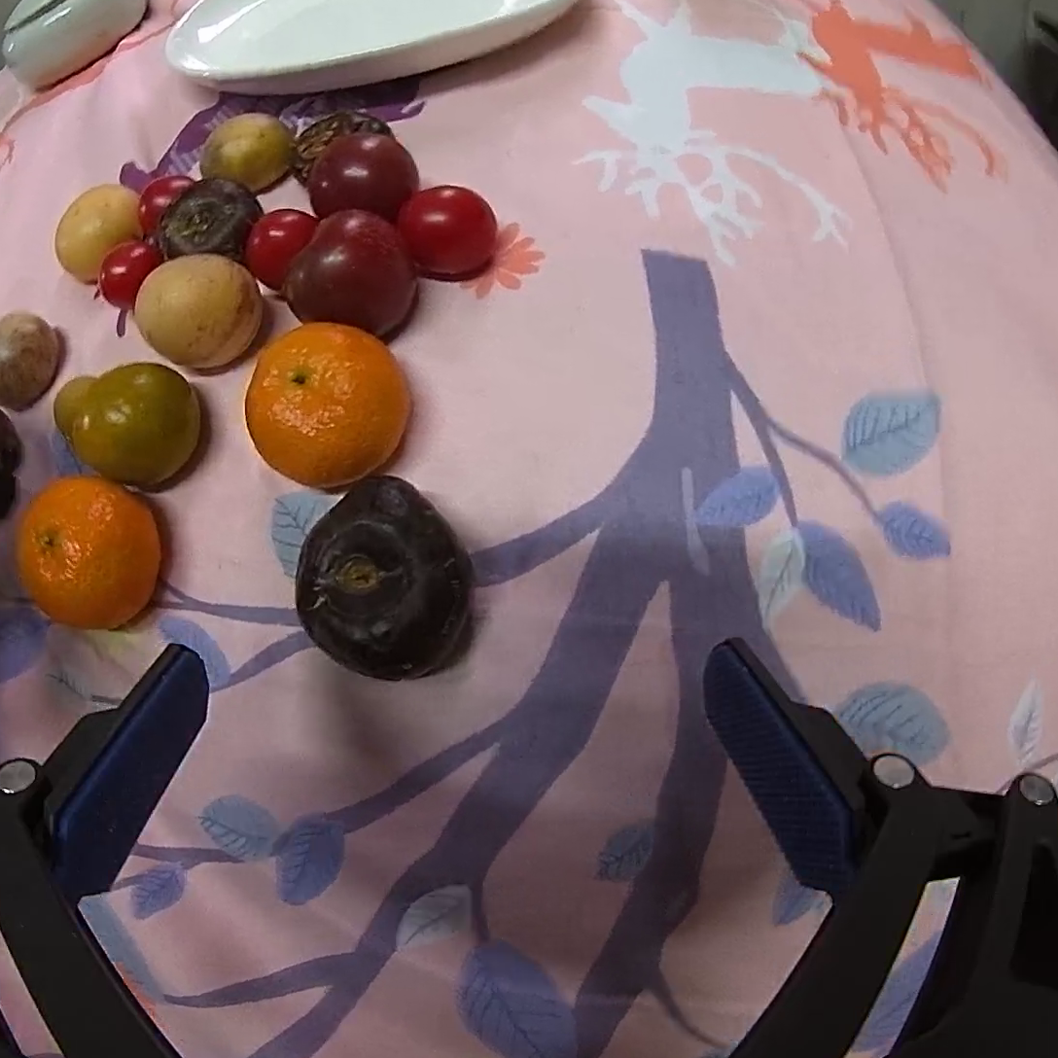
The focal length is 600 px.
In this photo, with respect to the tan round fruit at column 198, row 308, does the dark fruit at column 381, row 594 appear left or right? Format: JSON
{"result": "right"}
Based on the photo, is the dark fruit at column 381, row 594 too wide to grip with fingers that open to 2.7 cm? Format: JSON
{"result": true}
To bring the dark fruit at column 381, row 594 over to the tan round fruit at column 198, row 308, does the robot need to move it down or up in the image? Format: JSON
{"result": "up"}
